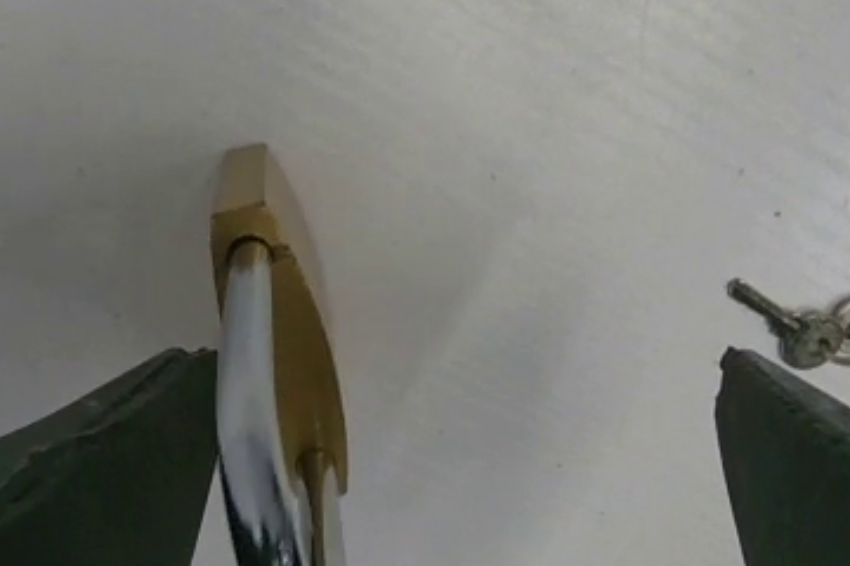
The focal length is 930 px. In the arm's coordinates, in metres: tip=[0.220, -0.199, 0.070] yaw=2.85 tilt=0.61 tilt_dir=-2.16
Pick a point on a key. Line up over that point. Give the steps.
Key: pixel (811, 336)
Spot straight below the gripper: (417, 265)
Gap right in the image ≈ 0.097 m
Gap up in the image ≈ -0.023 m
Image right, in the arm's axes = (cos(yaw), sin(yaw)) = (cos(2.85), sin(2.85)) = (-0.958, 0.287)
Image up, in the arm's axes = (-sin(yaw), cos(yaw)) = (-0.287, -0.958)
Move = gap right * image right + gap up * image up = 0.097 * (-0.958, 0.287) + (-0.023) * (-0.287, -0.958) = (-0.086, 0.050) m
New position = tip + move = (0.220, -0.199) + (-0.086, 0.050) = (0.134, -0.149) m
Distance to move = sqrt((-0.086)^2 + 0.050^2) = 0.099 m
Lined up already (within 0.02 m)? 0.099 >= 0.02, so no
